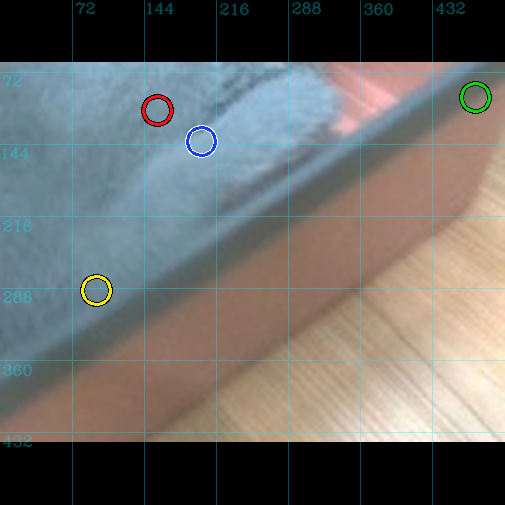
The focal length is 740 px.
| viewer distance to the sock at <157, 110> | 9 in. |
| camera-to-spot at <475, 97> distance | 8 in. |
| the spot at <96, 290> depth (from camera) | 8 in. |
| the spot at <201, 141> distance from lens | 9 in. |
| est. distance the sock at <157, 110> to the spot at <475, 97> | 4 in. |
